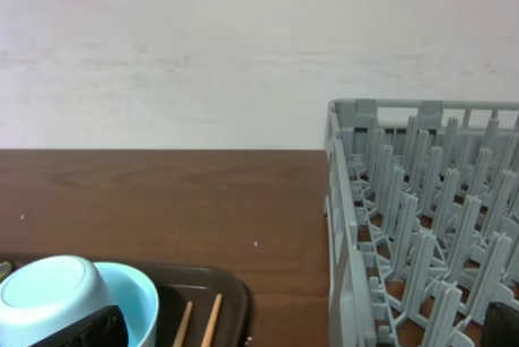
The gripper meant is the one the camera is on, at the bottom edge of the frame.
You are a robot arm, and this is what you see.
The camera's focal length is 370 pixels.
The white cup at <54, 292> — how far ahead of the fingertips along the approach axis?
9.8 centimeters
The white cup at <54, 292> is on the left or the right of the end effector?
left
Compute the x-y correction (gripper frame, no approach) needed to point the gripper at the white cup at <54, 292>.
left 14.1 centimeters, down 6.5 centimeters
